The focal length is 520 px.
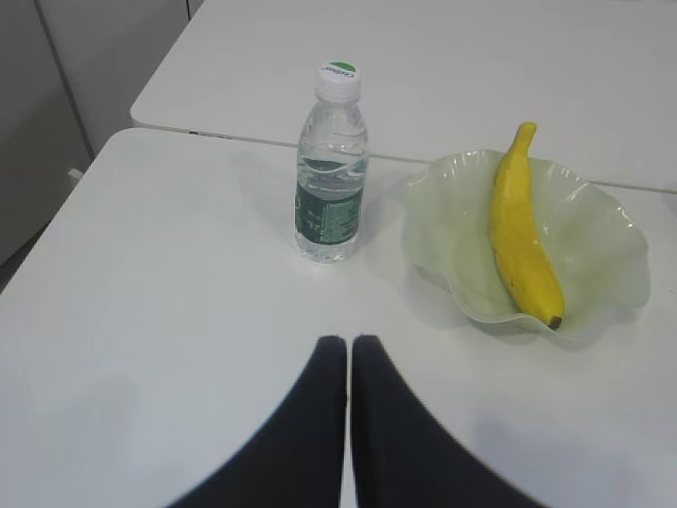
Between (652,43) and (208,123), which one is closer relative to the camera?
(208,123)

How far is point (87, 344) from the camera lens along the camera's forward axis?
0.398 meters

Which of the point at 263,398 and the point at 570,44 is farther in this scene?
the point at 570,44

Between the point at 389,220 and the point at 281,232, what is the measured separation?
10.8 cm

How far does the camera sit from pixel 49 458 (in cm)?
33.9

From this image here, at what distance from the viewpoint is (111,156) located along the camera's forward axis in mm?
553

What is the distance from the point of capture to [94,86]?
1.278 metres

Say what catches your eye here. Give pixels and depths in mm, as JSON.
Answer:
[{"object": "plate", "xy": [457, 228], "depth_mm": 511}]

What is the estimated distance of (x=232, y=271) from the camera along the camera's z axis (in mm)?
457

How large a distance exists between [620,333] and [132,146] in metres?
0.510

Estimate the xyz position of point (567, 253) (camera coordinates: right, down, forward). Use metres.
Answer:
(0.215, 0.016, 0.493)

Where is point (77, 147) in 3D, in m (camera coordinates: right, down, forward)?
(-0.688, -0.234, 1.380)

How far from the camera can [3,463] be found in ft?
1.099

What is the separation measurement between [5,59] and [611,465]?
1.260 metres

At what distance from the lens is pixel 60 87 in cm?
126.3

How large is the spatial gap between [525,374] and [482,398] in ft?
0.143

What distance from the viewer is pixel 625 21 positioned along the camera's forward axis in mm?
917

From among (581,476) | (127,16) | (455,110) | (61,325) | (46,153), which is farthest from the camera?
(46,153)
